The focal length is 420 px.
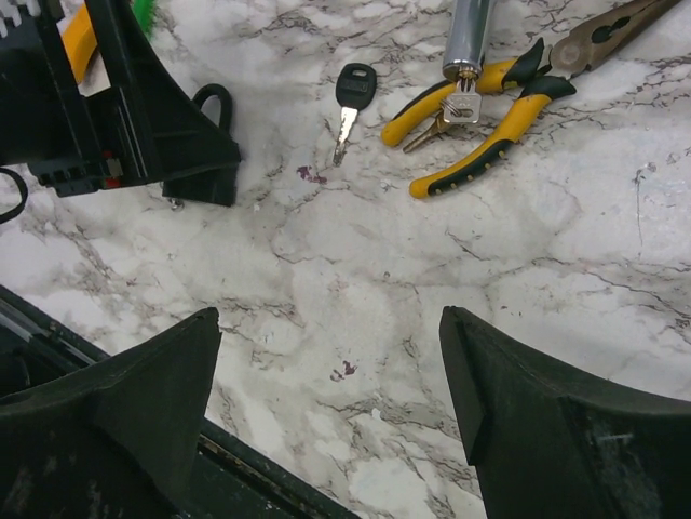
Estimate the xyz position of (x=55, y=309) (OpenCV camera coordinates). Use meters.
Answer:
(-0.302, 0.048, 0.430)

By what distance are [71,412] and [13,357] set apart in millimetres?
479

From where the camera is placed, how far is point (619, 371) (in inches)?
8.34

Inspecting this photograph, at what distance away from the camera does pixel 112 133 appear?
0.222m

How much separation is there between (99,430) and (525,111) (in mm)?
221

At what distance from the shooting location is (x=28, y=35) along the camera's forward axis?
202 millimetres

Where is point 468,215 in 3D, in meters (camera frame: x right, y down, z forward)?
(0.068, -0.027, 0.243)

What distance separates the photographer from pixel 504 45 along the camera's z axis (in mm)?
230

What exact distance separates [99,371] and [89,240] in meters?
0.367

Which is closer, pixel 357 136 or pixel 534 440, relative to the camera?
pixel 534 440

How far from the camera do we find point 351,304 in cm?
27.8

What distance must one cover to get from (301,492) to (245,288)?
0.153m

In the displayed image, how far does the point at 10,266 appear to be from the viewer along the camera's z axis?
466 millimetres

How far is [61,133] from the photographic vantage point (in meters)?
0.218

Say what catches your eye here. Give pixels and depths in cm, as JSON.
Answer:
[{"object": "silver cylinder", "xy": [466, 37], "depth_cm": 20.8}]

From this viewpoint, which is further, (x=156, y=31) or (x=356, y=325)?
(x=156, y=31)

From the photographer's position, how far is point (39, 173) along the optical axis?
0.248m

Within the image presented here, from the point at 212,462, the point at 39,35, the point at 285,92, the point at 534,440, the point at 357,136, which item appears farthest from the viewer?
the point at 212,462
